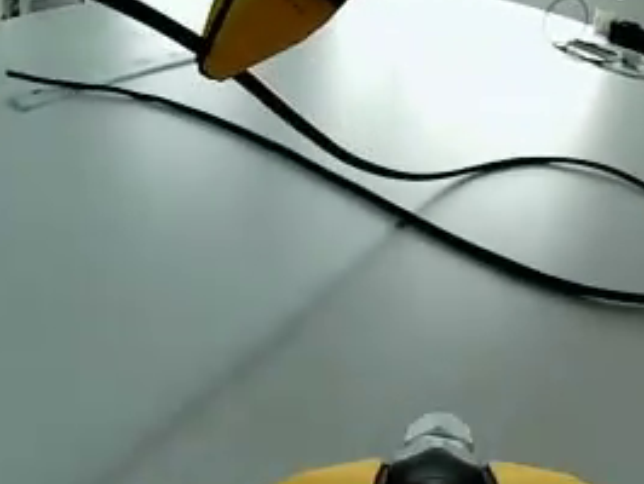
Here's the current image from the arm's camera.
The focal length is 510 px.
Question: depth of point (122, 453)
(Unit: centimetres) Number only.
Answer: 16.9

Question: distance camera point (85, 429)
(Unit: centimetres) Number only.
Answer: 17.6

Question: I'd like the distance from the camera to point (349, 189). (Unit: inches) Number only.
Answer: 13.7

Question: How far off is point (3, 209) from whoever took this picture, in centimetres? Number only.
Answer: 29.4

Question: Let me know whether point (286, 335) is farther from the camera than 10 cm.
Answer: Yep.

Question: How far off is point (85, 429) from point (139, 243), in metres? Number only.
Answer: 0.124

